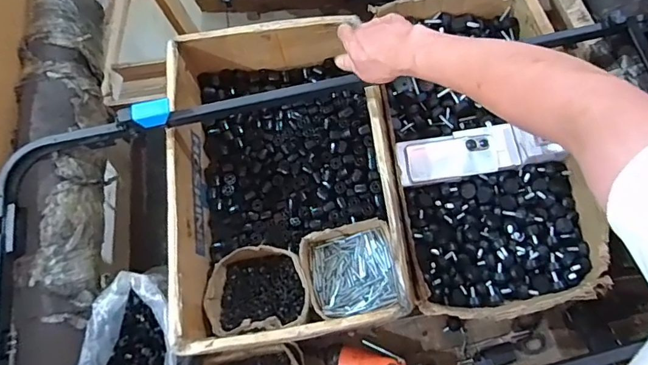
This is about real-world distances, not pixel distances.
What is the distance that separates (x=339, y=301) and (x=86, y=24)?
694 mm

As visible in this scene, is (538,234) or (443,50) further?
(538,234)

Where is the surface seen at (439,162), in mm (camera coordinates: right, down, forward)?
(213, -37, 836)

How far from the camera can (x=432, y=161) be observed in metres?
0.835

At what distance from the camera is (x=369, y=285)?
2.735ft

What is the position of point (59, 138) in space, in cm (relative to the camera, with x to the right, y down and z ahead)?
(-39.9, -7.1, 77.5)

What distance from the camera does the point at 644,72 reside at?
713mm

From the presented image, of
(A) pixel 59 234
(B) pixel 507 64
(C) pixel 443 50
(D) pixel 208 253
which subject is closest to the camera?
(B) pixel 507 64

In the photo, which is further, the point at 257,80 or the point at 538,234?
the point at 257,80

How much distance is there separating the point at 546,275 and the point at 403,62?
1.541 ft

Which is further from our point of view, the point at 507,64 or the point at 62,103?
the point at 62,103

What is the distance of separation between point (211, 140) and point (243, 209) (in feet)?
0.518

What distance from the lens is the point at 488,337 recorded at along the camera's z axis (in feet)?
2.814

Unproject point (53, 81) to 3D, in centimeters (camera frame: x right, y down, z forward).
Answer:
(-45.2, -17.4, 85.0)

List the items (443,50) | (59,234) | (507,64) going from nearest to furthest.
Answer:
(507,64) → (443,50) → (59,234)

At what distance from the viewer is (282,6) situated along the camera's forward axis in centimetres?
183.8

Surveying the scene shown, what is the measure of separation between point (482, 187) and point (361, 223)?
0.755 feet

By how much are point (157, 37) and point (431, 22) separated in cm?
83.2

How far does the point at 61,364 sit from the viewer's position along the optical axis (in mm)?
740

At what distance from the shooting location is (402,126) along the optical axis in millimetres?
911

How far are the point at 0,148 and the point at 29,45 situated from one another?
0.185 meters

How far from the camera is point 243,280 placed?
0.868 m

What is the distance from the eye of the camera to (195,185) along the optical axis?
2.859ft
